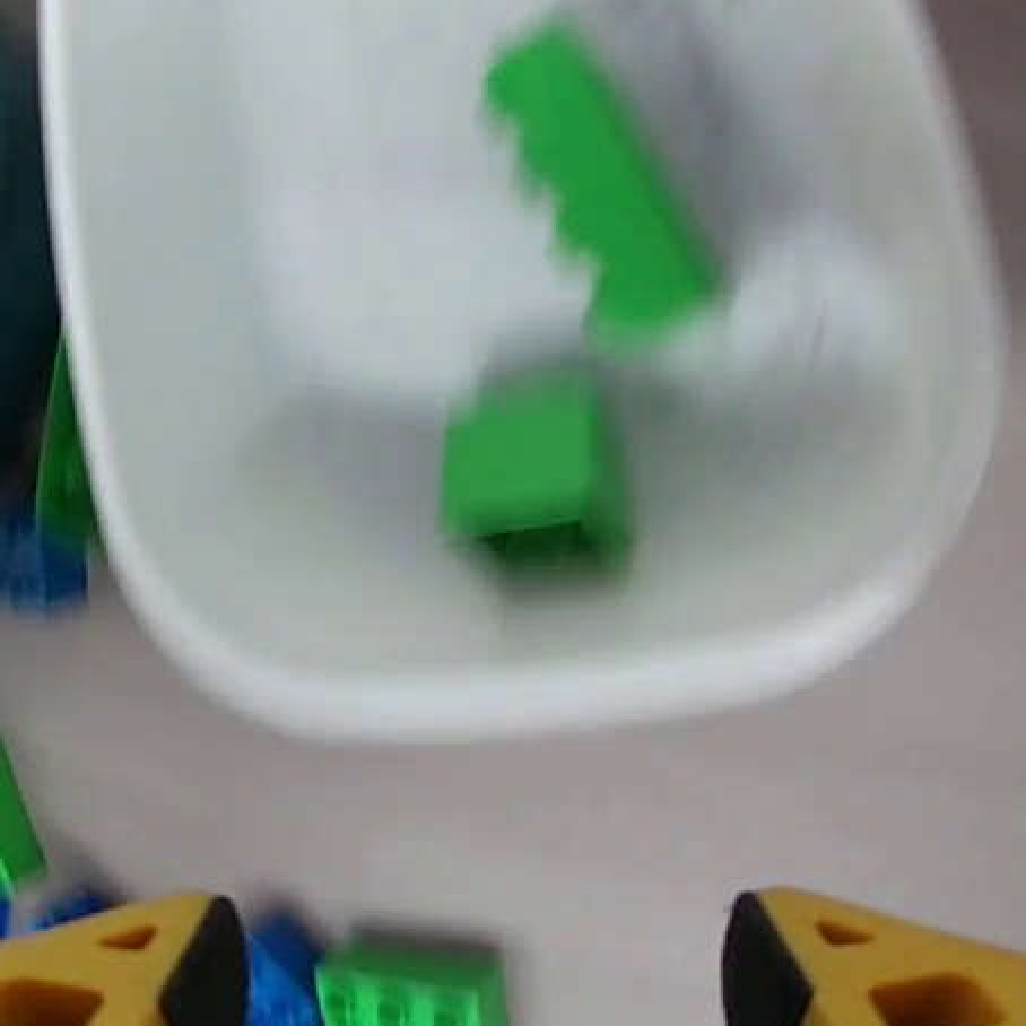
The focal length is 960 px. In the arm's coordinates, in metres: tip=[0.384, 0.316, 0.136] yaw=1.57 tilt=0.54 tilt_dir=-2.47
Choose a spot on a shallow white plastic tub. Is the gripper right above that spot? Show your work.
Shallow white plastic tub: at (509, 706)
Going straight down, the gripper lands at: (712, 660)
Error right in the picture ≈ -0.023 m
Error up in the picture ≈ 0.008 m (measured parallel to the ground, though from here the point appears below the landing spot)
Picture right, in the arm's axes = (cos(yaw), sin(yaw)) = (cos(1.57), sin(1.57)) = (0.001, 1.000)
Picture up, in the arm's axes = (-sin(yaw), cos(yaw)) = (-1.000, 0.001)
Move = error right * picture right + error up * picture up = -0.023 * (0.001, 1.000) + 0.008 * (-1.000, 0.001) = (-0.008, -0.023) m
New position = tip + move = (0.384, 0.316) + (-0.008, -0.023) = (0.376, 0.293) m
Length of the move = sqrt((-0.008)^2 + (-0.023)^2) = 0.024 m
Lined up (within 0.02 m)? 0.024 >= 0.02, so no
